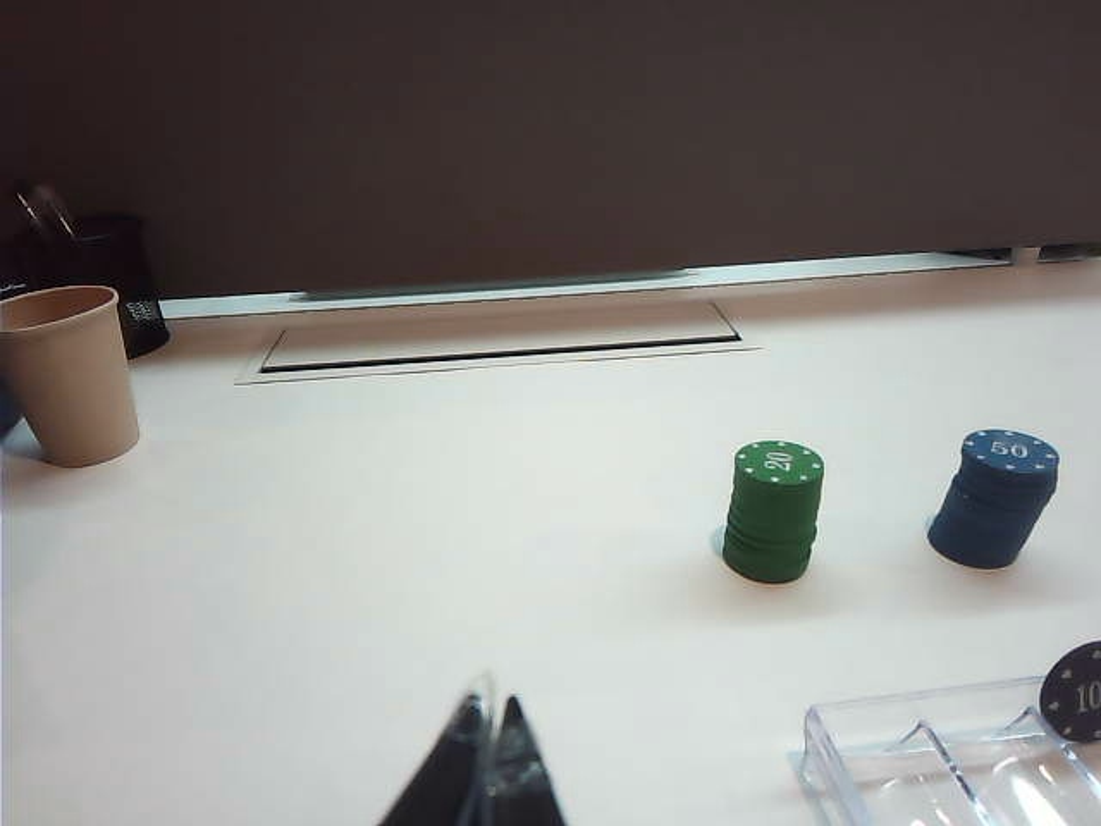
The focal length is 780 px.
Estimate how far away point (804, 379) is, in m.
0.543
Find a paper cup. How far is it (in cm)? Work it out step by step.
Location: (69, 372)
Edge pixels: (52, 290), (80, 467)
Apparent span = √((80 − 52)² + (467 − 290)²) = 179 px
Actual span ≈ 10.8 cm
Distance = focal length × actual span ÷ apparent span = 780 × 10.8 ÷ 179 = 47.1 cm
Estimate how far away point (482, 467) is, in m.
0.455
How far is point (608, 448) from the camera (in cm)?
46.9
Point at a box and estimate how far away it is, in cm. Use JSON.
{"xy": [897, 766], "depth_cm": 26.6}
